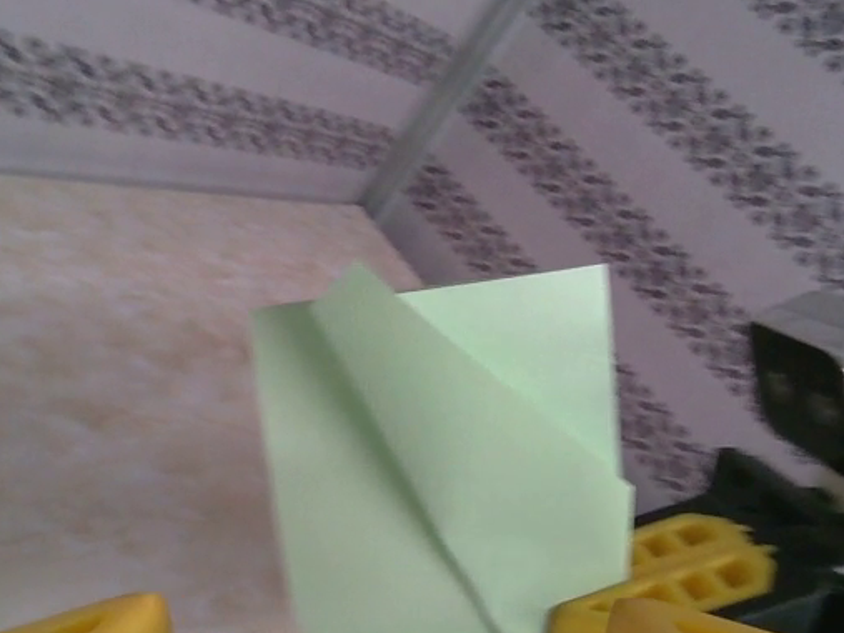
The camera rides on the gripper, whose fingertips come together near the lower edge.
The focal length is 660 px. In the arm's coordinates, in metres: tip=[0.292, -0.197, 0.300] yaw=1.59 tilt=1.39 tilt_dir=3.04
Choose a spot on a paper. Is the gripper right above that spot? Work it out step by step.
Paper: pixel (451, 493)
Where the gripper would land: below the picture
Gap right in the picture: about 0.037 m
Gap up in the picture: about 0.065 m
Picture right, in the arm's axes = (cos(yaw), sin(yaw)) = (cos(1.59), sin(1.59)) = (-0.019, 1.000)
Picture up, in the arm's axes = (-sin(yaw), cos(yaw)) = (-1.000, -0.019)
Move = gap right * picture right + gap up * picture up = 0.037 * (-0.019, 1.000) + 0.065 * (-1.000, -0.019) = (-0.066, 0.036) m
Goal = tip + move = (0.292, -0.197) + (-0.066, 0.036) = (0.226, -0.161) m
Distance to move = sqrt((-0.066)^2 + 0.036^2) = 0.075 m
Lined up (within 0.02 m)? 0.075 >= 0.02, so no
